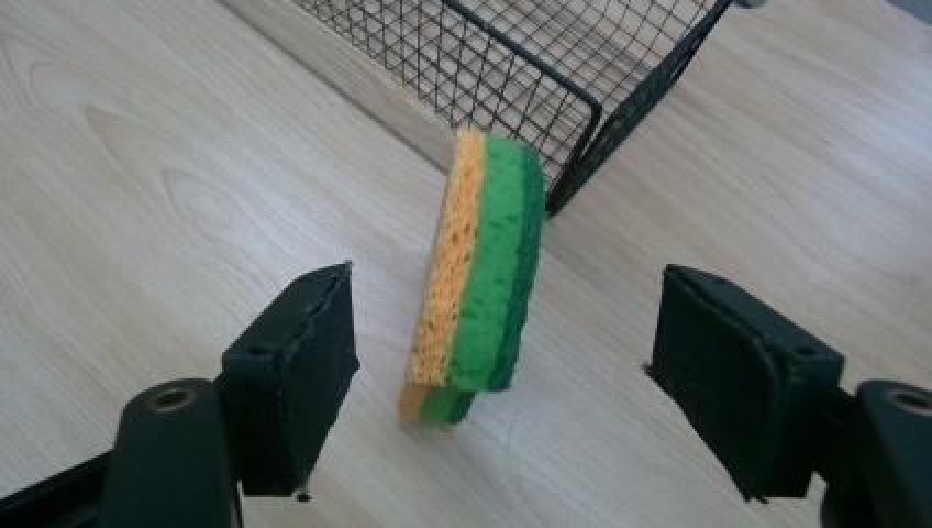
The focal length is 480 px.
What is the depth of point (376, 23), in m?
0.288
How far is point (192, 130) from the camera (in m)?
0.242
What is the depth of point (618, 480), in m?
0.197
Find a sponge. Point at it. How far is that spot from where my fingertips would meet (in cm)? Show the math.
Where the fingertips would meet: at (503, 291), depth ≈ 11.2 cm
Sponge: at (486, 245), depth ≈ 12.1 cm
Forward = object depth − fingertip depth = 12.1 − 11.2 = 0.9 cm
Right of the fingertips ≈ -0.3 cm
Down from the fingertips ≈ -1.1 cm
Distance = √(forward² + right² + down²) = √(0.9² + (-0.3)² + (-1.1)²) = 1.5 cm
